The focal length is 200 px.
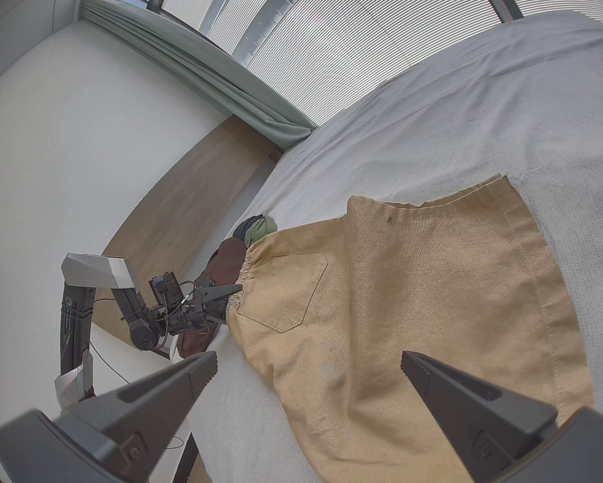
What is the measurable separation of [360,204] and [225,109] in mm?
1456

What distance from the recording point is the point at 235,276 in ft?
1.626

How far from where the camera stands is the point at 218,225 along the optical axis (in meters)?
1.064

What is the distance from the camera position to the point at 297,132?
1206 millimetres

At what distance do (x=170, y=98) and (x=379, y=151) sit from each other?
1451 mm

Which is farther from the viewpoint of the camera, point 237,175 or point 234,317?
point 237,175

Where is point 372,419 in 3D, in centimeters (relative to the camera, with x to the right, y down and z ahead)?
(5.2, 13.1, 10.9)

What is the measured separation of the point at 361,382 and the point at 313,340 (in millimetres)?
75

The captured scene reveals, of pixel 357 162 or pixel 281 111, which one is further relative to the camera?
pixel 281 111

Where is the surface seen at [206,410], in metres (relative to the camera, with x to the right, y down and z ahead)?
(-0.177, 0.304, 0.272)

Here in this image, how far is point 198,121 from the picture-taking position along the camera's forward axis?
112.8 centimetres

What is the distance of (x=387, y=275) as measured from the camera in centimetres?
16.6

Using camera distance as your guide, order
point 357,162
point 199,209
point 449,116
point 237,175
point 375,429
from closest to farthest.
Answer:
point 375,429 < point 449,116 < point 357,162 < point 199,209 < point 237,175

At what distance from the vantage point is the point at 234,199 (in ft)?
3.768

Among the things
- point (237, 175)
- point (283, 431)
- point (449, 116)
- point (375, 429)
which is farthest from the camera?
point (237, 175)

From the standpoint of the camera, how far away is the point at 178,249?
2.969 ft

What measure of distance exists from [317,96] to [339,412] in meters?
1.398

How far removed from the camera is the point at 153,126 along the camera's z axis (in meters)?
0.947

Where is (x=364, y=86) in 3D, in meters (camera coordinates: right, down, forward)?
(0.346, -0.881, 0.946)

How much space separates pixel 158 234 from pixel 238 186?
540mm

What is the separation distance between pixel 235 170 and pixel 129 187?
61.2 cm

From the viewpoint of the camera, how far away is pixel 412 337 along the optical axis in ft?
0.444
